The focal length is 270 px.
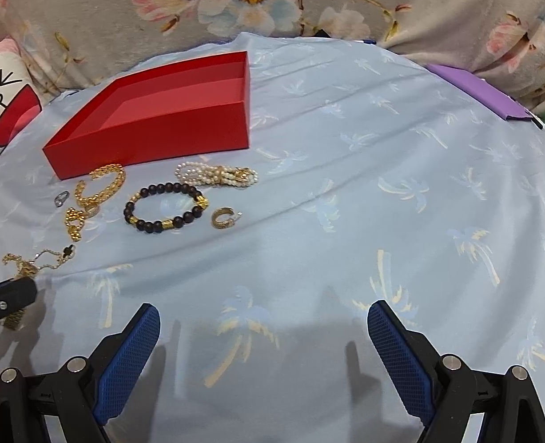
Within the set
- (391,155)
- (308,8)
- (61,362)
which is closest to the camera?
(61,362)

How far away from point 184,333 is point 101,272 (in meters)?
0.083

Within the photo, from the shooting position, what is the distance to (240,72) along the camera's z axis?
411 mm

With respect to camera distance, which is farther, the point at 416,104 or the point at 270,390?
the point at 416,104

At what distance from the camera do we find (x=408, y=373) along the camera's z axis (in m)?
0.071

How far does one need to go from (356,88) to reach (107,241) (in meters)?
0.391

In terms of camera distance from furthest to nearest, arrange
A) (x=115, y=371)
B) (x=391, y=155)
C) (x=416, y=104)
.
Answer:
(x=416, y=104), (x=391, y=155), (x=115, y=371)

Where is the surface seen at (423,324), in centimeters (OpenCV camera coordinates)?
(8.6, 5.7, 13.1)

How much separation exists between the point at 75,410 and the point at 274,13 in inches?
26.90

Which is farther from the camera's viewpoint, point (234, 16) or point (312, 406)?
point (234, 16)

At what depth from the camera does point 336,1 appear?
45.6 cm

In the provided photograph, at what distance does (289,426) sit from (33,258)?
246 millimetres

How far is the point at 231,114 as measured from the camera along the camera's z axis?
23.3 centimetres

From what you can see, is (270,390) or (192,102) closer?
(270,390)

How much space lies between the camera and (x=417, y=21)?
1.462 feet

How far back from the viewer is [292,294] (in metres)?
0.151

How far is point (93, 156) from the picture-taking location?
24.4 centimetres

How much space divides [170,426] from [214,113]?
236 millimetres

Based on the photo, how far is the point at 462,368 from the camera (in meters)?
0.061

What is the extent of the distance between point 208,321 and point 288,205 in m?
0.101

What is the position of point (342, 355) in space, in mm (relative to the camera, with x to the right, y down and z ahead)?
(36, 68, 125)

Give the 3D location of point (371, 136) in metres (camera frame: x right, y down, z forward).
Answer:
(0.107, -0.091, 0.272)

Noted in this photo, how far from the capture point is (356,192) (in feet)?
0.676
